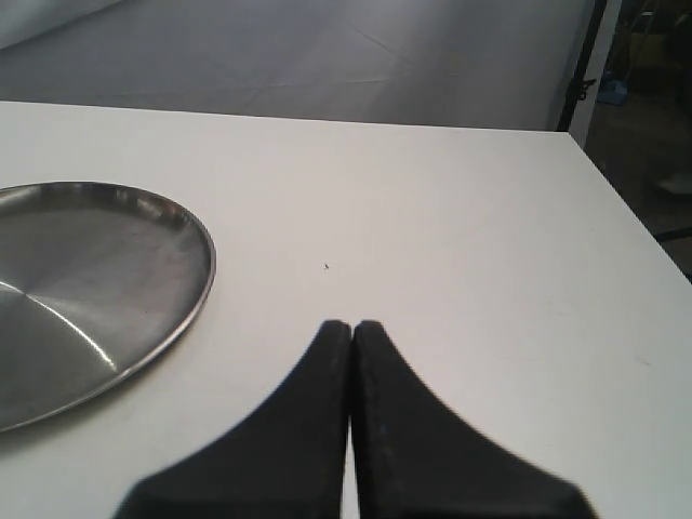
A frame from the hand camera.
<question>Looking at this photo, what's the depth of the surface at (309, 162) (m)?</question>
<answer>The surface at (309, 162) sits about 0.568 m away.</answer>
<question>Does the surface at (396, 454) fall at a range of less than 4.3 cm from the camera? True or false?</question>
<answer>false</answer>
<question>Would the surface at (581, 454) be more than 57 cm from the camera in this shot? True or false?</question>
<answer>false</answer>
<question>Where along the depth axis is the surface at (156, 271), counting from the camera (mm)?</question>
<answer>395 mm.</answer>
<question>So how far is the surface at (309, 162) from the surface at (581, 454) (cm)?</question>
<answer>Somewhere around 37.4 cm.</answer>
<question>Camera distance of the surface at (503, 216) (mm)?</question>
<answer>Depth: 505 mm.</answer>
